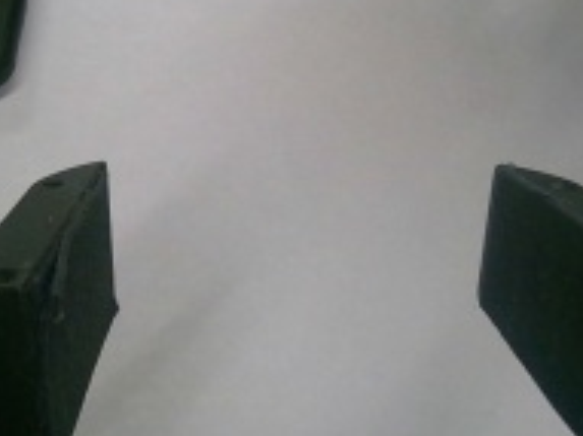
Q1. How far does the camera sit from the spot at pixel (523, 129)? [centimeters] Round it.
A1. Maybe 25 centimeters.

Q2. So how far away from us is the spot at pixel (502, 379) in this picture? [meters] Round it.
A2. Approximately 0.19 meters.

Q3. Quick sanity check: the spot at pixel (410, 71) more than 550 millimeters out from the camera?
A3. No

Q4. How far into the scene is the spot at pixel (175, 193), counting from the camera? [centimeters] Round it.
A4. 18 centimeters, roughly.

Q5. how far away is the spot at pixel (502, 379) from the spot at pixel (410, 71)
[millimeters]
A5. Estimated: 110 millimeters.

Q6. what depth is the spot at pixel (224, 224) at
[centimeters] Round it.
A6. It's about 18 centimeters away.

